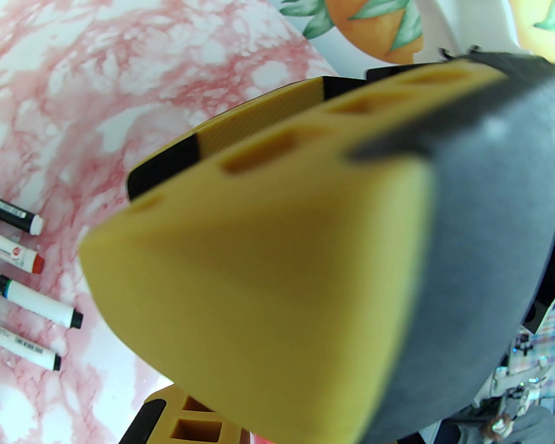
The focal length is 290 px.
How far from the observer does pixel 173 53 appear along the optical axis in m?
0.277

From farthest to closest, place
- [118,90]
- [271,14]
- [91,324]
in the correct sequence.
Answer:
[271,14]
[118,90]
[91,324]

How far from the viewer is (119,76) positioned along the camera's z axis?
23.3cm

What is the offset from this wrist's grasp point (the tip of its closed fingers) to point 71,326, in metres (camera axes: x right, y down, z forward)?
(-0.135, 0.027, 0.068)

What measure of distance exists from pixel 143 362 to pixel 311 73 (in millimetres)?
463

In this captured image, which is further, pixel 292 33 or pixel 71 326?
pixel 292 33

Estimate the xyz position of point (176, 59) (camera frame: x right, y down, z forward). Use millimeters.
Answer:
(-104, -184, 279)

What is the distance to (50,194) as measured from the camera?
0.179 meters

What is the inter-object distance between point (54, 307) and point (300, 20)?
1.967ft

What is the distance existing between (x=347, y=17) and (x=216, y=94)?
13.43 inches

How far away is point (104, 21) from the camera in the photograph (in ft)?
0.738

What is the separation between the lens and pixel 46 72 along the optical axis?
18.1cm

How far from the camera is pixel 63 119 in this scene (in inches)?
7.56

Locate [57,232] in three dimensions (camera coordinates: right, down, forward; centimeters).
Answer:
(-16.2, 0.7, 17.8)

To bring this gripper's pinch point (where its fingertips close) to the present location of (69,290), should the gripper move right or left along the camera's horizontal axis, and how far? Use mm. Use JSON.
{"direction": "left", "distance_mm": 145}

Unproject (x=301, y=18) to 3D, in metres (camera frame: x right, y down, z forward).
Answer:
(0.064, -0.405, 0.467)

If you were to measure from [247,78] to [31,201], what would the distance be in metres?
0.287

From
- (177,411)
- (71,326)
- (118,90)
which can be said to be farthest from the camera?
(118,90)

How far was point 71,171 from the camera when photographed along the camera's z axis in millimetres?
193

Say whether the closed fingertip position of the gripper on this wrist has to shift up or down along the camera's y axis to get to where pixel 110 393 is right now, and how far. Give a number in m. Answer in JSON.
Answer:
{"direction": "down", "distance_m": 0.088}

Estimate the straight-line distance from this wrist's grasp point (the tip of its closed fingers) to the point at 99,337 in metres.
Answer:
0.159

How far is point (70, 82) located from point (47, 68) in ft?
0.115

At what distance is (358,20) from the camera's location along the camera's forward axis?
0.424 m

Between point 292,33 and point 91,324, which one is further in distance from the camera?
point 292,33

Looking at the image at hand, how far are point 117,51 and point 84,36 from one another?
0.049 meters

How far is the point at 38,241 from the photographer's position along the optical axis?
0.166m

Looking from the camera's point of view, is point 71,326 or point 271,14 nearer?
point 71,326
